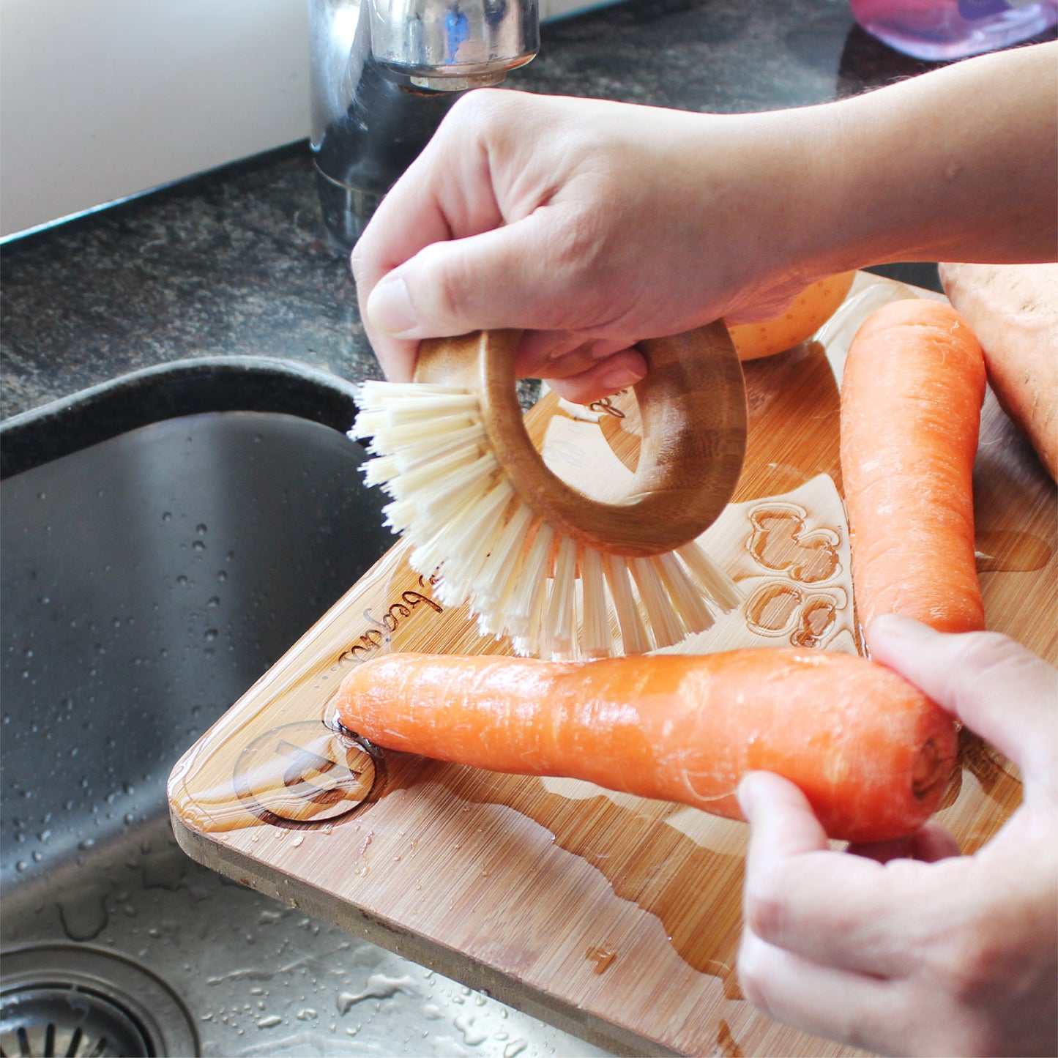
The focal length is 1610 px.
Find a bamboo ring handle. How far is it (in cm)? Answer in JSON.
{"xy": [668, 444], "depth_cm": 43.5}
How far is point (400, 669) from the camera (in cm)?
46.6
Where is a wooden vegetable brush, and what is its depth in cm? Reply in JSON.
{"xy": [544, 518], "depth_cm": 39.7}
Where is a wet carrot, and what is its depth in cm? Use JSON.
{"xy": [674, 728], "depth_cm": 40.4}
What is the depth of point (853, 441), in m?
0.547
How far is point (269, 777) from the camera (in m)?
0.459
